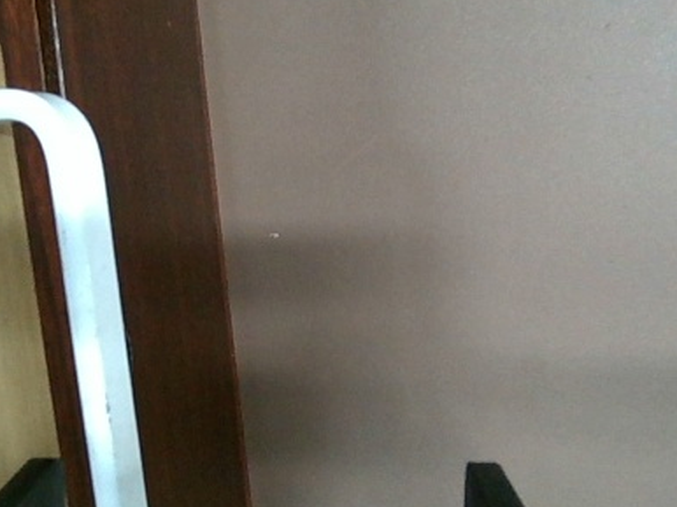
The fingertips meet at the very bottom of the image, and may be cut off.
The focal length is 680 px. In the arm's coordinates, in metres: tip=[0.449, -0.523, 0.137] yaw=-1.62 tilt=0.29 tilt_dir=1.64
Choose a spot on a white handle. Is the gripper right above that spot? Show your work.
White handle: at (65, 135)
Spot straight below the gripper: (377, 339)
Offset right in the image ≈ -0.042 m
Offset up in the image ≈ 0.087 m
Image right, in the arm's axes = (cos(yaw), sin(yaw)) = (cos(-1.62), sin(-1.62)) = (-0.049, -0.999)
Image up, in the arm's axes = (-sin(yaw), cos(yaw)) = (0.999, -0.049)
Move = offset right × image right + offset up × image up = -0.042 × (-0.049, -0.999) + 0.087 × (0.999, -0.049) = (0.089, 0.038) m
Target = tip + move = (0.449, -0.523) + (0.089, 0.038) = (0.538, -0.485) m
Length of the move = √(0.089² + 0.038²) = 0.097 m
Lined up (within 0.02 m)? 0.097 ≥ 0.02, so no
